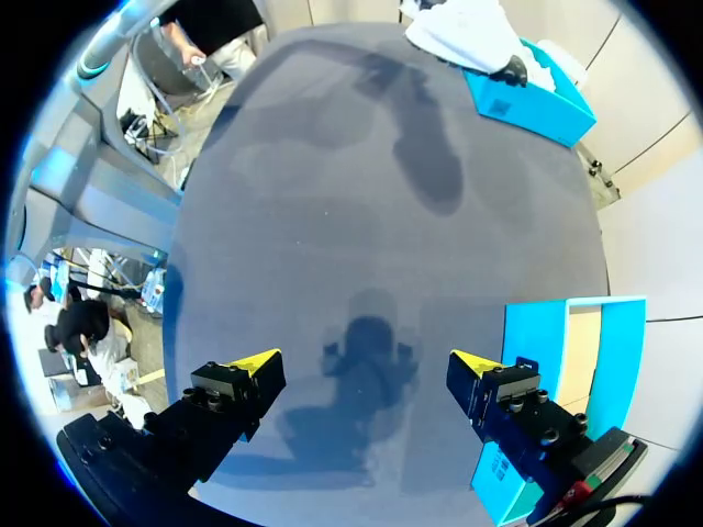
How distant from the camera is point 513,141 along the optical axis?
0.373 metres

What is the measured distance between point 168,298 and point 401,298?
451 millimetres

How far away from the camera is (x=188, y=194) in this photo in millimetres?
372

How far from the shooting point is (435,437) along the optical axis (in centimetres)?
29.2

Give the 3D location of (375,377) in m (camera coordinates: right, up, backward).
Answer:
(0.012, -0.157, -0.313)

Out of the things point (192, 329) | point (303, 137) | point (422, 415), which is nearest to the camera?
point (422, 415)

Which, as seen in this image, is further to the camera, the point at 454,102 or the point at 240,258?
the point at 454,102

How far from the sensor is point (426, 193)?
355mm

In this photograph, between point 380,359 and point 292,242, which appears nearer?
point 380,359

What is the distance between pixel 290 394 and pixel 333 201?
0.315 meters

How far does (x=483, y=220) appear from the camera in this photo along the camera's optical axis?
34.6cm

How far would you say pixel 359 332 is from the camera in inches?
12.77

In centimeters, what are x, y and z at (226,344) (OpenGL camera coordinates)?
(-23.6, -12.5, -32.4)

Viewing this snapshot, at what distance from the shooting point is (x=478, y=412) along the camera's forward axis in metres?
0.068

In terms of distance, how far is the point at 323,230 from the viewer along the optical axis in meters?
0.349

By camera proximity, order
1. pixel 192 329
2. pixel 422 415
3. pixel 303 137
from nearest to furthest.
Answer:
pixel 422 415 < pixel 192 329 < pixel 303 137

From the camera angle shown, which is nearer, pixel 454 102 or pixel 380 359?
pixel 380 359

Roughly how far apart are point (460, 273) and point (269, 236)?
30.8 cm

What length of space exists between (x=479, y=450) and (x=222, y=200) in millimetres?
665

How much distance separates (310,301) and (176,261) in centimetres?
30.7

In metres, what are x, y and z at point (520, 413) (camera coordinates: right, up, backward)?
(0.048, -0.045, -0.050)

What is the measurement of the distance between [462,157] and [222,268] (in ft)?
1.556

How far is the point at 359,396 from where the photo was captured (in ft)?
1.013
